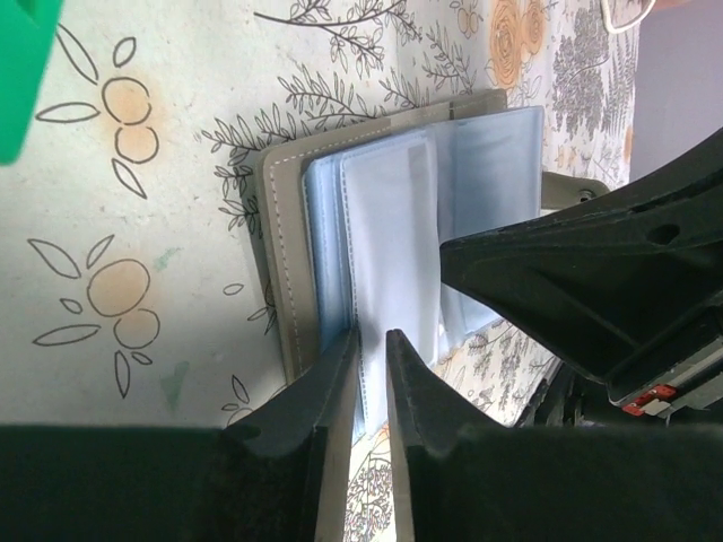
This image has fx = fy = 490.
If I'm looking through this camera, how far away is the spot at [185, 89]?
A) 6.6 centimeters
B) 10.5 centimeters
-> B) 10.5 centimeters
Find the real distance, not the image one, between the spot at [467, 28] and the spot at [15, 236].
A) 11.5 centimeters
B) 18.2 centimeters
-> B) 18.2 centimeters
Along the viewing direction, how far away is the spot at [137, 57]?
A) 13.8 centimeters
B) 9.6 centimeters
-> B) 9.6 centimeters
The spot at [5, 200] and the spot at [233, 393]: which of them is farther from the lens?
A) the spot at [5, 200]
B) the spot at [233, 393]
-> B) the spot at [233, 393]
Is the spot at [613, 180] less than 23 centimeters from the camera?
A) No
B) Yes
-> A) No
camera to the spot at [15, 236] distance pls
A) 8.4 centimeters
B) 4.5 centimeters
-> A) 8.4 centimeters
